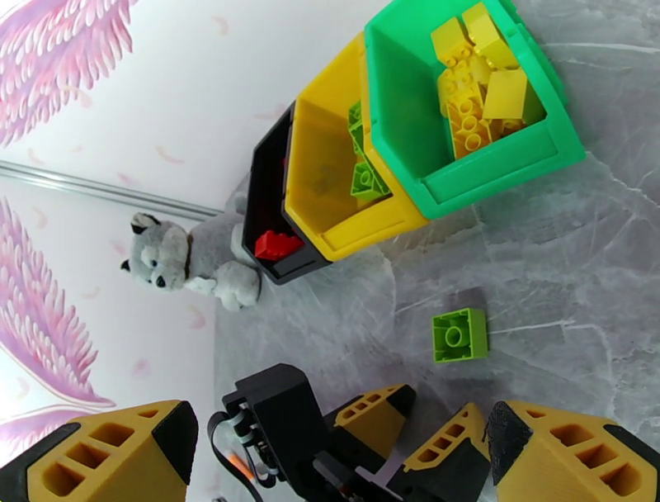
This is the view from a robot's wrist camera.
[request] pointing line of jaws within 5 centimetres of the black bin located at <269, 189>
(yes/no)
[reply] no
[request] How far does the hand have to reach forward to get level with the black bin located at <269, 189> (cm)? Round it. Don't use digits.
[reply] thirty-seven centimetres
